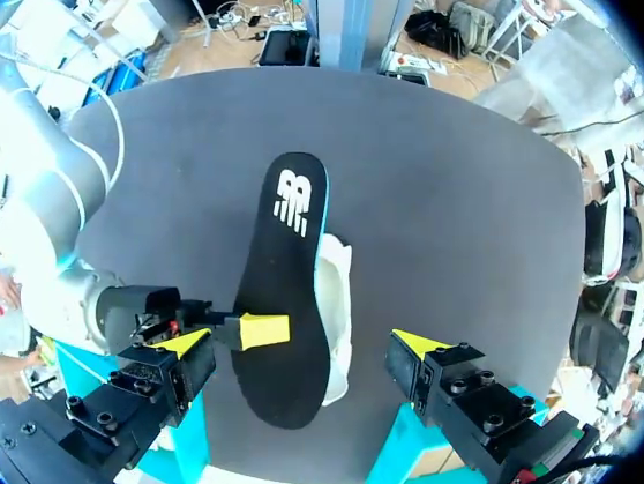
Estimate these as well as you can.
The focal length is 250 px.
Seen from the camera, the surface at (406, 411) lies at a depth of 36.8 centimeters.
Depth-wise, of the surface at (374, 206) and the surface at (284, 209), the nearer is the surface at (284, 209).
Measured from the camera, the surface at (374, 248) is 40.0 centimeters away.
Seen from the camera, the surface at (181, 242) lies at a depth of 39.7 centimeters.
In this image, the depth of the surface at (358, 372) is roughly 39.7 centimeters.
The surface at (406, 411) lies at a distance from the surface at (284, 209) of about 43.8 centimeters.
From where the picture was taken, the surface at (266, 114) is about 40.0 centimeters away.
